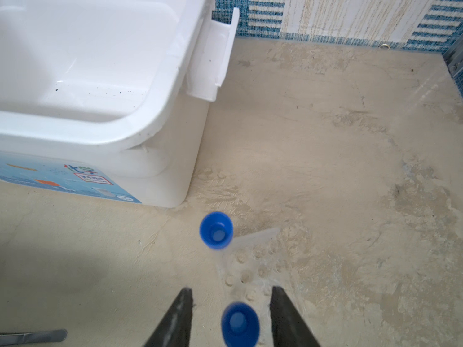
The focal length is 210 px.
> By how much, and which way, is the white bin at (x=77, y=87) off to the side of the gripper? Round it. Answer in a sentence.
The left/right gap between the gripper fingers and the white bin measures 10 inches left.
> Looking down the gripper's axis, how far ahead of the tips is the white bin? Round it. Answer in a sentence.
Along where the gripper points, the separation between its tips and the white bin is 13 inches.
